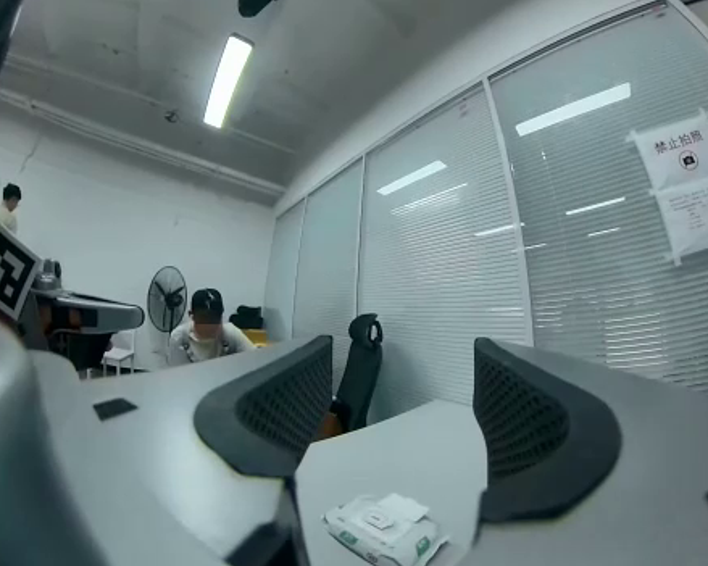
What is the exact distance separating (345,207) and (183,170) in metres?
2.99

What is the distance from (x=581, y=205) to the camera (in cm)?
60.5

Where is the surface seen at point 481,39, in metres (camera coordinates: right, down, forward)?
(0.735, -1.478, 0.883)

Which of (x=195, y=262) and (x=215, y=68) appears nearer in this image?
(x=215, y=68)

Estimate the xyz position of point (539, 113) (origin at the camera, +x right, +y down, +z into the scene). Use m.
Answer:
(0.794, -0.709, 0.690)

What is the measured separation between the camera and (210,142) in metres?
3.26

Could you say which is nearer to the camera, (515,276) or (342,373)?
(515,276)

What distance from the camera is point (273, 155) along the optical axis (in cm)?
372.1

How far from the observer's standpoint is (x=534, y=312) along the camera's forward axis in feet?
2.51

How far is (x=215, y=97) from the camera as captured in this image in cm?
176.2

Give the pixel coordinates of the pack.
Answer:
(389, 531)

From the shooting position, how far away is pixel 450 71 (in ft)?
3.60

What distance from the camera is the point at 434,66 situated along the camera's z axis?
1.21 meters

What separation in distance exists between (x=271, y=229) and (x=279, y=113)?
1742mm

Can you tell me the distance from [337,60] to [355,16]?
56.1cm

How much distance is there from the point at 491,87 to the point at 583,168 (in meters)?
0.71

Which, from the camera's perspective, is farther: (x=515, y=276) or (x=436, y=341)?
(x=436, y=341)

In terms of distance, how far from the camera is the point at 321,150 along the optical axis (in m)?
2.59
